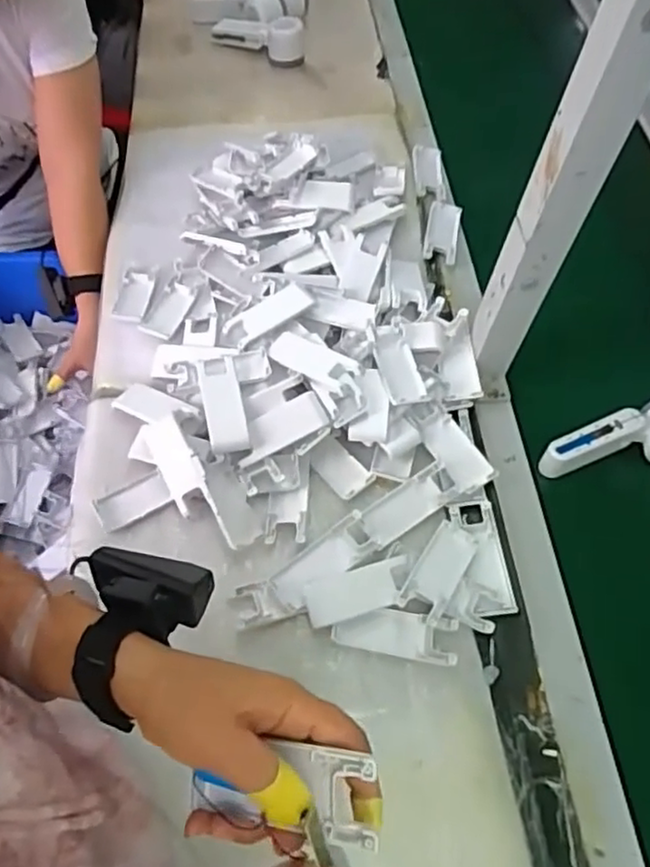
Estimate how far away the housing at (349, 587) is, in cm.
57.3
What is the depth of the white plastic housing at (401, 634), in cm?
56.8
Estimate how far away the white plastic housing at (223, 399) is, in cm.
63.7
